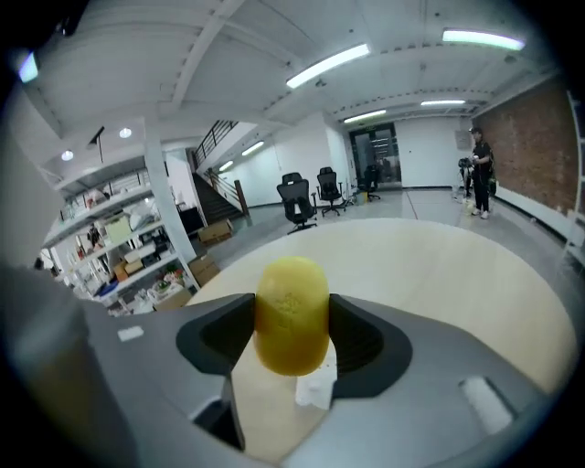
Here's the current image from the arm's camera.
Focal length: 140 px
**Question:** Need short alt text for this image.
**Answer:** Fisheye view of a gripper holding a yellow oval object over a round table in a workspace.

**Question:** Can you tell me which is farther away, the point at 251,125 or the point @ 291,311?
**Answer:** point at 251,125

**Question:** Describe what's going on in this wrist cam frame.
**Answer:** A gripper is holding a yellow, rounded object above a light-colored round table. Behind it is a large white room with office chairs, loaded shelves, a staircase and a brick wall. A person in dark clothes stands on the right.

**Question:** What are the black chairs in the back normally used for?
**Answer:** Sitting at a desk

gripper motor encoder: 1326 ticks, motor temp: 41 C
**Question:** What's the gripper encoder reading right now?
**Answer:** 1326 ticks

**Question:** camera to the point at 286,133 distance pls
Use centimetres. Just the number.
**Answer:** 406

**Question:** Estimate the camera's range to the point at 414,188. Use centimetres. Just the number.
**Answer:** 419

